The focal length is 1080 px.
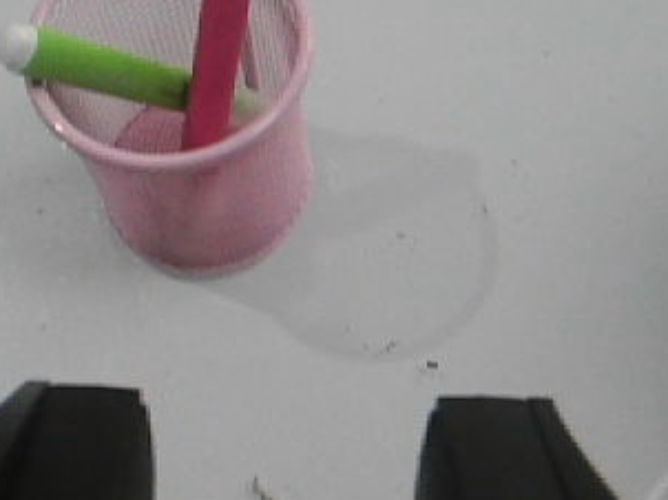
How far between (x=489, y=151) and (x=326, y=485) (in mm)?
142

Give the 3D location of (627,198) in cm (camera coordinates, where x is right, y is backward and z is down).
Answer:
(11.0, -41.2, -2.0)

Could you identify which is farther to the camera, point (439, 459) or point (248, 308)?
point (248, 308)

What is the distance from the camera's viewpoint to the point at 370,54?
43.9 cm

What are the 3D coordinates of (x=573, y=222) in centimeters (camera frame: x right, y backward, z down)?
(8.9, -40.9, -1.0)

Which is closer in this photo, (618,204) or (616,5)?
(618,204)

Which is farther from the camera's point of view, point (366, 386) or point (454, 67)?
point (454, 67)

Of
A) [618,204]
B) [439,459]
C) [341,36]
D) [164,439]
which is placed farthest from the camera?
[341,36]

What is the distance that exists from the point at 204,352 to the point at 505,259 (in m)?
0.116

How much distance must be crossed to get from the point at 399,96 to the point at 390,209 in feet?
0.163

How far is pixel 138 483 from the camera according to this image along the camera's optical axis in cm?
10.3

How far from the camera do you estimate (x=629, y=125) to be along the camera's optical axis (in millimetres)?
423

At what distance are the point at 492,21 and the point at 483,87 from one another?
0.103 feet

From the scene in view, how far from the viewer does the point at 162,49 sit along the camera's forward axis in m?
0.393

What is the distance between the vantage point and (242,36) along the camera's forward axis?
0.346 m

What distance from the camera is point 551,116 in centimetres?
42.6

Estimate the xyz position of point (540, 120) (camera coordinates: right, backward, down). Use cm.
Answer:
(8.1, -42.5, -5.1)

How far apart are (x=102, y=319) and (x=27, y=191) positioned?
0.208ft

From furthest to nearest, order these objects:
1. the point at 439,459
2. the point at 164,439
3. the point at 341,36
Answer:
the point at 341,36
the point at 164,439
the point at 439,459

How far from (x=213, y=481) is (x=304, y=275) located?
0.081 metres

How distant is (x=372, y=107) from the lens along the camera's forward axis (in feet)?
1.410

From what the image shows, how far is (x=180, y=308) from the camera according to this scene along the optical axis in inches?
15.75

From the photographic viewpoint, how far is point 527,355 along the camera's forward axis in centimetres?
39.0
